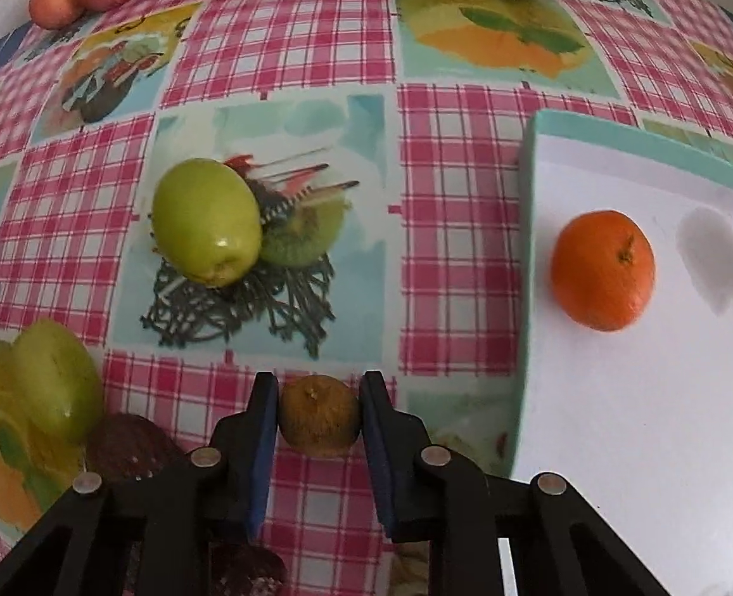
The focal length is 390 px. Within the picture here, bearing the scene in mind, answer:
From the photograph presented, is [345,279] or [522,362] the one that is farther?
[345,279]

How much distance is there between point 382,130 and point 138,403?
0.152m

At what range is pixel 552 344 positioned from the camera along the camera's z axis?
12.7cm

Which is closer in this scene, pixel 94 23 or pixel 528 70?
pixel 528 70

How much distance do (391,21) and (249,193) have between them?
134 millimetres

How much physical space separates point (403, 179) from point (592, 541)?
0.447 feet

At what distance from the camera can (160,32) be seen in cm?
19.0

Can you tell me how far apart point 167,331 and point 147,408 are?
3.3cm

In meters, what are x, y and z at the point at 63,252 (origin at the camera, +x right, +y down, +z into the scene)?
(-0.153, -0.023, 0.153)

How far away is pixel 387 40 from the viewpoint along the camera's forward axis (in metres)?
0.165

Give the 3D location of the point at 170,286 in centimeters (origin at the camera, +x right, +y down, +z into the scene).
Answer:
(-8.0, -0.4, 14.5)

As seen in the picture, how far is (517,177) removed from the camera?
0.482 feet

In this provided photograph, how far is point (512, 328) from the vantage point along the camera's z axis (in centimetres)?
13.3

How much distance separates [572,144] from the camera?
13.0cm

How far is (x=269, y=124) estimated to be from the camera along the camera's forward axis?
15.9 centimetres

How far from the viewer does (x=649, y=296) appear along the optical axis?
0.103m

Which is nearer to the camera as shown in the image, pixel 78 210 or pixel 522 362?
pixel 522 362

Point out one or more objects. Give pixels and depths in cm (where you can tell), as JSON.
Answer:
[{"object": "small brown fruit", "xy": [319, 416], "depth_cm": 10.4}, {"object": "worktop", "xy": [290, 38], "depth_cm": 17.2}, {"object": "white tray", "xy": [633, 450]}]
